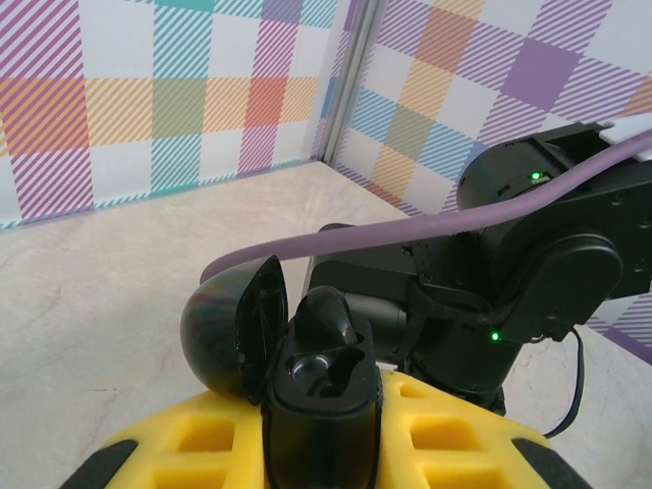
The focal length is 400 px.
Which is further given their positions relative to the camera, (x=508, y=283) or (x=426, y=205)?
(x=426, y=205)

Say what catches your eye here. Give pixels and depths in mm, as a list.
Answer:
- charging case (321, 382): 72 mm

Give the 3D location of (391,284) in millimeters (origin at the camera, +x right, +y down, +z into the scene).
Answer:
(35, 19, 195)

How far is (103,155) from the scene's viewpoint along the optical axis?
539 millimetres

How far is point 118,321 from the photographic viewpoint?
0.41 m

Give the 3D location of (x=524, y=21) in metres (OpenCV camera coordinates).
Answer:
(0.324, -0.356, 0.628)

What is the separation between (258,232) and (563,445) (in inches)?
18.02

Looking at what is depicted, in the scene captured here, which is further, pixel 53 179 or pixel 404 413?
pixel 53 179

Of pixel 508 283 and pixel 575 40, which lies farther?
pixel 575 40

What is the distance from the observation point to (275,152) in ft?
2.65

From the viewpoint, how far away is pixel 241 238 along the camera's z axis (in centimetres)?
57.4

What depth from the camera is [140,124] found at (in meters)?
0.56

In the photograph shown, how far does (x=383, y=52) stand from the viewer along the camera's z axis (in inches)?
31.11

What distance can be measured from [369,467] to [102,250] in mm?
500

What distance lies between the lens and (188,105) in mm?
600

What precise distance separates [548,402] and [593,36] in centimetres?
52.2

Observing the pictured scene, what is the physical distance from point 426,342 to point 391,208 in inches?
22.85

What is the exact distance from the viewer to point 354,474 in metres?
0.07
